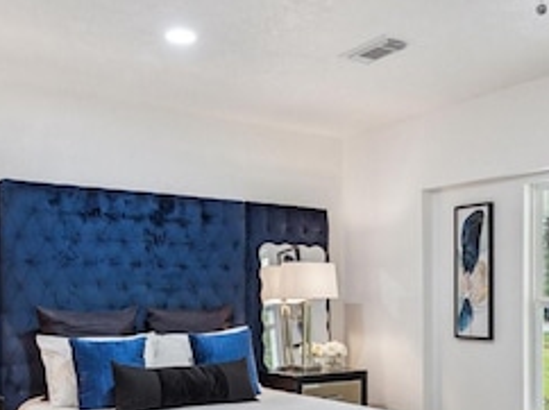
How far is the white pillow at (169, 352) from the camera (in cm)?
440.6
